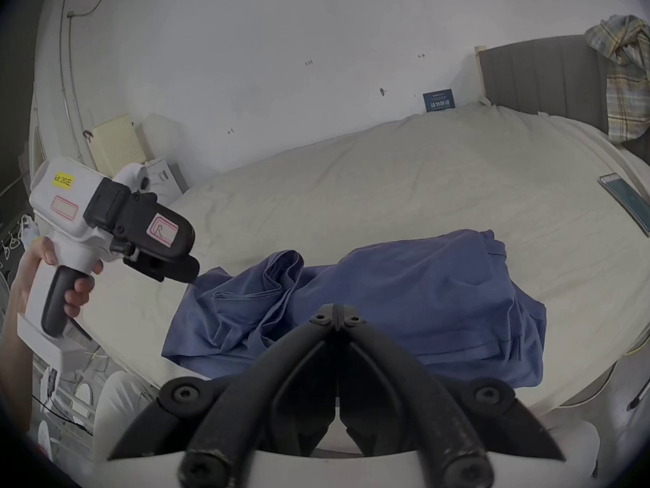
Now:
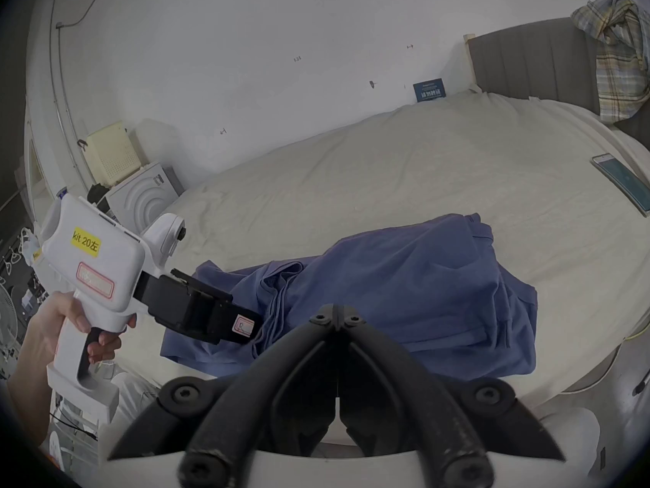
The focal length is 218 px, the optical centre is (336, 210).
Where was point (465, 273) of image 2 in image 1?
[482, 289]
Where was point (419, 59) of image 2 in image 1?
[430, 69]
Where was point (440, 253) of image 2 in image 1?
[458, 268]
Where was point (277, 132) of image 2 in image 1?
[285, 135]
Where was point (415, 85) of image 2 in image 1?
[425, 95]
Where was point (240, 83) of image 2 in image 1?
[250, 84]
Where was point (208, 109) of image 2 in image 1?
[217, 108]
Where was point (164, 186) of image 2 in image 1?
[168, 183]
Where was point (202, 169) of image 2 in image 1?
[208, 168]
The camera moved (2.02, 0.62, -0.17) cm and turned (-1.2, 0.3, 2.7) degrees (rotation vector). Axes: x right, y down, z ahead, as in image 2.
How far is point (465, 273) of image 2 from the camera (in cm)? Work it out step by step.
In image 1: (482, 289)
Lens distortion: too large to triangulate
Depth ≈ 15.1 cm
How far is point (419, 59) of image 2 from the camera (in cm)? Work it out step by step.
In image 1: (430, 69)
Lens distortion: too large to triangulate
Depth ≈ 95.0 cm
